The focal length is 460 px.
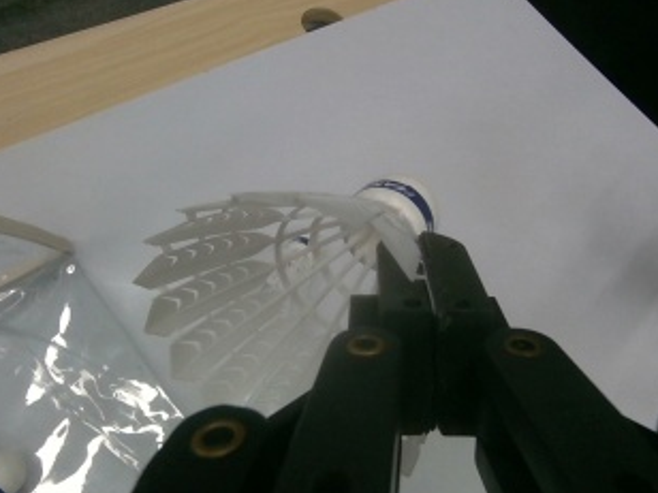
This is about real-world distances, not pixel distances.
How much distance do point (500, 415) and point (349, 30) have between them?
472 mm

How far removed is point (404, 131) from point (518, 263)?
16.0cm

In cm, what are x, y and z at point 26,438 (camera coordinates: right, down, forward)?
(-17.4, 11.1, 28.3)

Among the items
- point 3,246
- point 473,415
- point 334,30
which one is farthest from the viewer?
point 334,30

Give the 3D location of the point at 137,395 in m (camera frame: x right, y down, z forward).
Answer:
(-0.119, 0.093, 0.300)

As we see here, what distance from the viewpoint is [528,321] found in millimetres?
375

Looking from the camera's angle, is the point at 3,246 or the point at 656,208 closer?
the point at 3,246

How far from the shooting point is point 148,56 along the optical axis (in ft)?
1.417

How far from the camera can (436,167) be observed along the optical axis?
0.420 m

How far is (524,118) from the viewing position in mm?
468

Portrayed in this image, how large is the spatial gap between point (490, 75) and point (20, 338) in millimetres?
473

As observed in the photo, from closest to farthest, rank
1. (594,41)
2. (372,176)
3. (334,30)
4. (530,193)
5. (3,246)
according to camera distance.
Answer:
(3,246) → (372,176) → (530,193) → (334,30) → (594,41)

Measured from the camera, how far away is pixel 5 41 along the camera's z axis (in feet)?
3.812

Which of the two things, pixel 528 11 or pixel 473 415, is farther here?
pixel 528 11

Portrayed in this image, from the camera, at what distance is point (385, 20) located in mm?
484

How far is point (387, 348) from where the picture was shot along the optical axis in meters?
0.072

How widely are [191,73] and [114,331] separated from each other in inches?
9.69

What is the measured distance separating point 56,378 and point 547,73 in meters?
0.541

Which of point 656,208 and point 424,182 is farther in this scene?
point 656,208

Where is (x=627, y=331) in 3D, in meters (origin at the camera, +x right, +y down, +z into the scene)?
(0.266, 0.077, 0.389)

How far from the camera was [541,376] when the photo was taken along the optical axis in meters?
0.062

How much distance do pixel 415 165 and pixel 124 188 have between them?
0.785 ft

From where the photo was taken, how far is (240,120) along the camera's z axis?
1.305 ft
